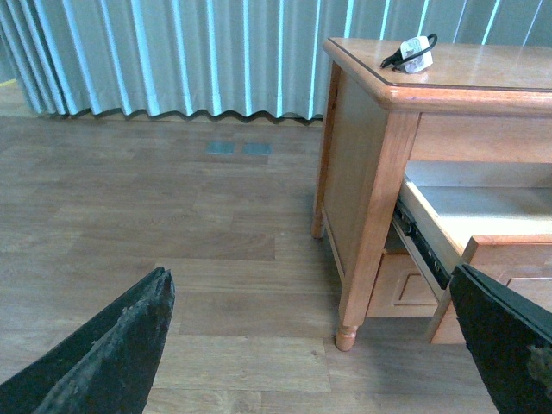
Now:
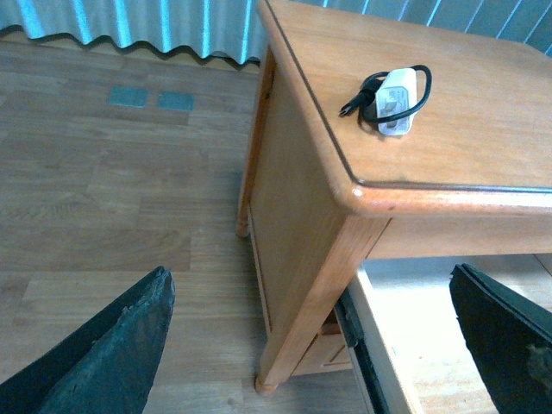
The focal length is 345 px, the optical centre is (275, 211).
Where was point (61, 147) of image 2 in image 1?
[173, 182]
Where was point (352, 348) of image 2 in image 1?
[408, 235]
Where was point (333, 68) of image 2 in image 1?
[377, 57]
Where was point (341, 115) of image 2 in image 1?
[381, 67]
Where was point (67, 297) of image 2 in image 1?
[182, 275]
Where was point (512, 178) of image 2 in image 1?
[504, 86]
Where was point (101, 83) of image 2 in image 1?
[199, 140]
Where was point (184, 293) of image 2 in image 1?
[269, 275]
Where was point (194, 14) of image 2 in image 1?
[270, 85]
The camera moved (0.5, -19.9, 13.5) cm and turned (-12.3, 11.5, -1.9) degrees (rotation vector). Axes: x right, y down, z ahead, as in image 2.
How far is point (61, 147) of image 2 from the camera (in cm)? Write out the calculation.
Same point in image 1: (173, 182)
Lens distortion: small
With the camera's turn undone = (173, 182) rotated by (12.3, -11.5, 1.9) degrees = (87, 93)
Shift in y = 93 - 147 = -54 px
Pixels from centre = 93 - 211 = -118 px
Depth = (focal length * move down - pixels from centre * move ahead) / shift = (345 * (-19.9) - (-118) * 13.5) / (-54) = (-6865.5 - (-1593)) / (-54) = -5272.5 / (-54) = 97.6 cm
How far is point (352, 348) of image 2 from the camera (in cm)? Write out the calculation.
Same point in image 1: (408, 235)
Lens distortion: small
With the camera's turn undone = (408, 235) rotated by (12.3, -11.5, 1.9) degrees = (334, 164)
Shift in y = 164 - 348 = -184 px
Pixels from centre = 164 - 211 = -47 px
Depth = (focal length * move down - pixels from centre * move ahead) / shift = (345 * (-19.9) - (-47) * 13.5) / (-184) = (-6865.5 - (-634.5)) / (-184) = -6231 / (-184) = 33.9 cm
